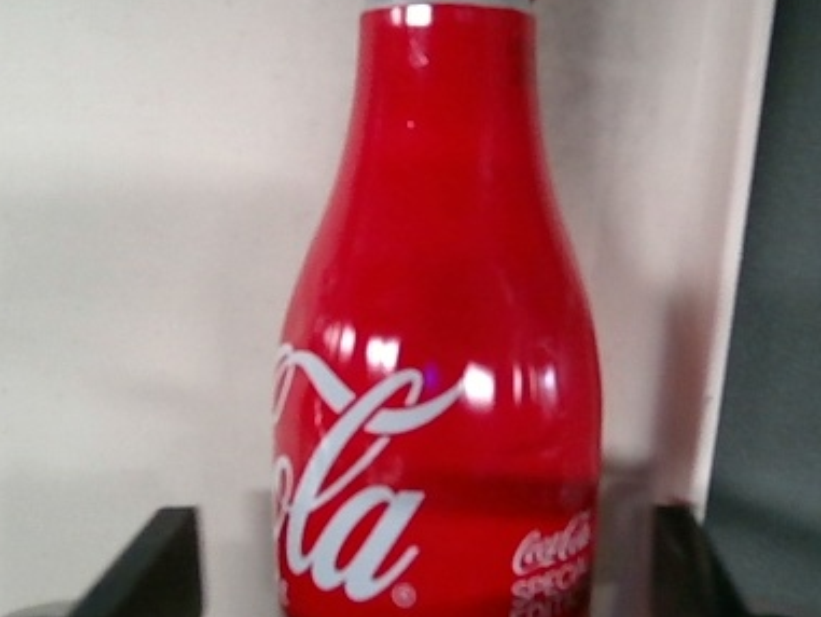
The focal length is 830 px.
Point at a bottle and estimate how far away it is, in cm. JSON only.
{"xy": [442, 328], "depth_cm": 11.9}
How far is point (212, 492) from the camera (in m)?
0.175
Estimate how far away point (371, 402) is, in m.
0.119
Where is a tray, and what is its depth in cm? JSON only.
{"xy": [29, 154], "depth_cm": 17.3}
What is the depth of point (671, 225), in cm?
16.4
